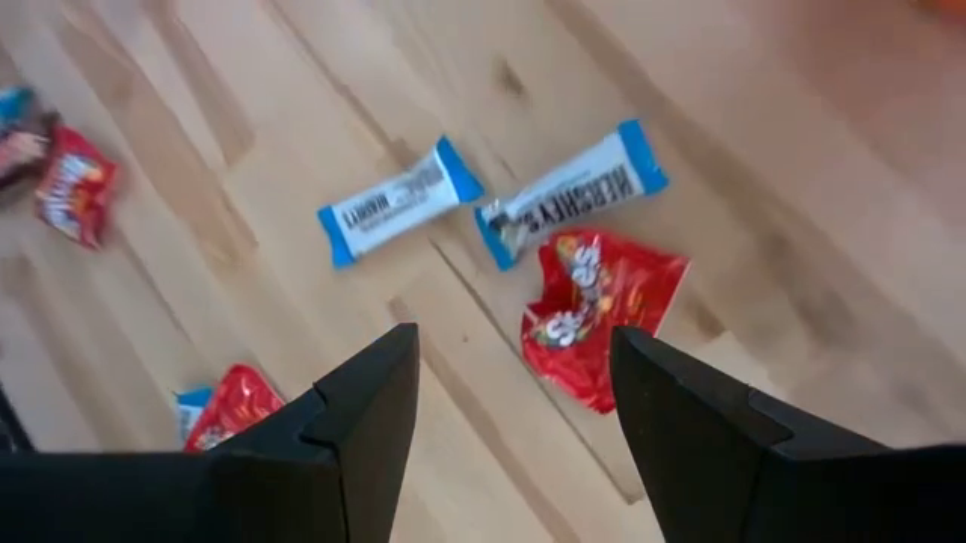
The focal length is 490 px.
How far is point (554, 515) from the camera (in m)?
0.249
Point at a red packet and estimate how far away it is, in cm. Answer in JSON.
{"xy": [602, 308], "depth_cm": 21.7}
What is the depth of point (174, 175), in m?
0.314
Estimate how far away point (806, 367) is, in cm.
20.9
